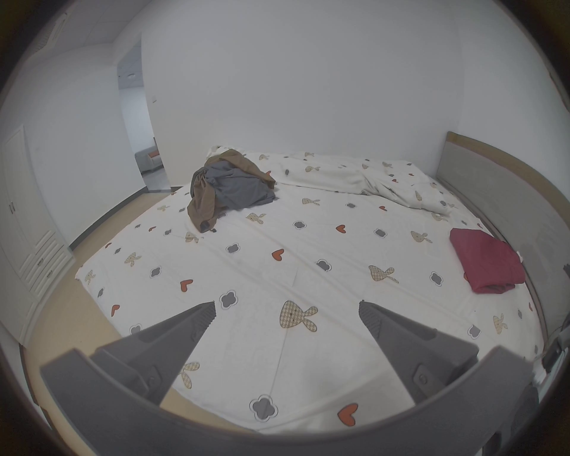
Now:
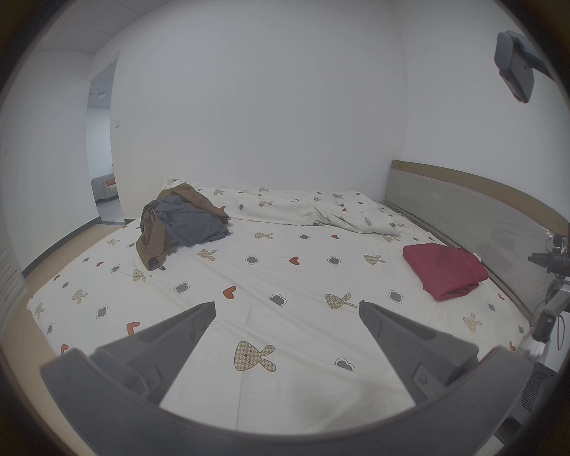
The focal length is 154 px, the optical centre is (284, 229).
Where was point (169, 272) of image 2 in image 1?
[220, 234]
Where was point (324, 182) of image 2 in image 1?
[372, 148]
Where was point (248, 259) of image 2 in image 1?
[295, 224]
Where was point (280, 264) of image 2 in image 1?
[326, 231]
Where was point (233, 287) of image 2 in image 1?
[281, 250]
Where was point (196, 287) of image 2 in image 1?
[246, 248]
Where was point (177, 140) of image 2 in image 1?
[218, 108]
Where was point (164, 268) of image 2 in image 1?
[215, 230]
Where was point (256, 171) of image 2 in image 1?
[301, 135]
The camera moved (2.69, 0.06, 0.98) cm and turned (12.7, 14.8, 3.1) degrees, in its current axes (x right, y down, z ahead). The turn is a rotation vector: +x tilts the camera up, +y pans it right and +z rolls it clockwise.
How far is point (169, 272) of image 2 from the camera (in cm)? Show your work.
Match in image 1: (220, 234)
Lens distortion: too large to triangulate
Estimated depth: about 42.2 cm
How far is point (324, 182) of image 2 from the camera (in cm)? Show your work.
Match in image 1: (372, 148)
Lens distortion: too large to triangulate
Estimated depth: about 126.4 cm
